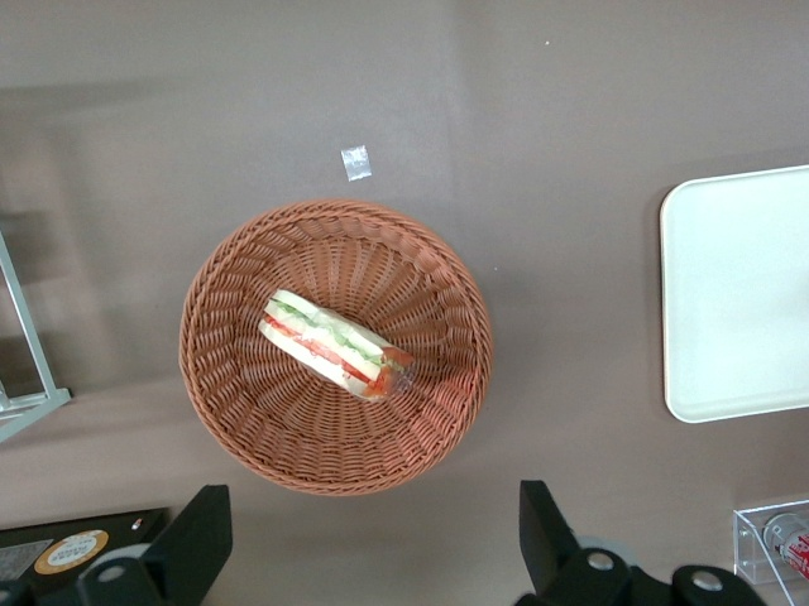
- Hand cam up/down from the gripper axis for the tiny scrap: up
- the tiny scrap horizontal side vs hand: left
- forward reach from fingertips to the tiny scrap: 351 mm
